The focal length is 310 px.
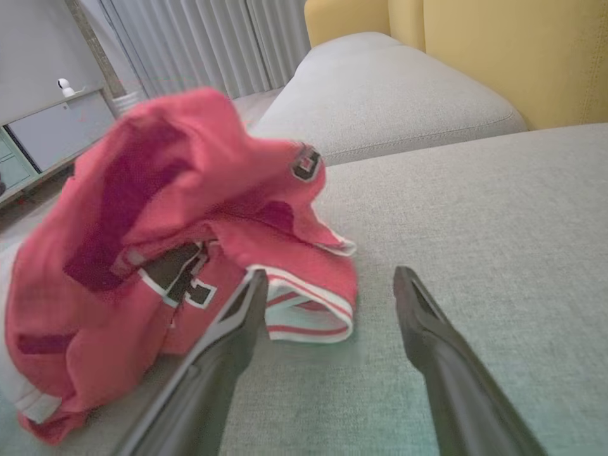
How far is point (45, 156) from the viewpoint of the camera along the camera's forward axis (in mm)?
2128

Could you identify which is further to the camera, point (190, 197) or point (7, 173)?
point (7, 173)

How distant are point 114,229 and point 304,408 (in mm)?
121

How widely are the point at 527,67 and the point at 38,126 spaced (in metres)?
2.653

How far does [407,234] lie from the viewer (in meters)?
0.226

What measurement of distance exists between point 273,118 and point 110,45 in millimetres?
3612

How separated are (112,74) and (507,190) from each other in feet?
12.023

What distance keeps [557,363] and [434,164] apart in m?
0.234

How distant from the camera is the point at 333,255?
0.182 meters

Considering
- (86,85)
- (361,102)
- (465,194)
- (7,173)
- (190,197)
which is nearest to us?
(190,197)

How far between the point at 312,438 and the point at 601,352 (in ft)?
0.456

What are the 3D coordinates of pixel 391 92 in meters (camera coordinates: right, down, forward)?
(0.185, -0.284, 0.666)

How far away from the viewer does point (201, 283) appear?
0.496 ft

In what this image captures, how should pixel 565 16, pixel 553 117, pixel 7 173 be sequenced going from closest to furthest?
1. pixel 565 16
2. pixel 553 117
3. pixel 7 173

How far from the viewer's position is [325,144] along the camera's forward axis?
0.568 metres

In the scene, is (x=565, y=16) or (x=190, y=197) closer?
(x=190, y=197)

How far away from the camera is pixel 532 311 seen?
0.500ft

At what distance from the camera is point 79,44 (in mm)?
2957

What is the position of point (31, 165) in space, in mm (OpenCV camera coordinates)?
(-1693, -386, 2041)

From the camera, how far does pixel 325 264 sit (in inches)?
6.69

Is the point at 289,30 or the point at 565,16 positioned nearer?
the point at 565,16

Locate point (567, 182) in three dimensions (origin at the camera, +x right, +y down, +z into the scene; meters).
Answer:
(0.210, -0.037, 0.235)

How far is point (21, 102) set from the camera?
7.829ft
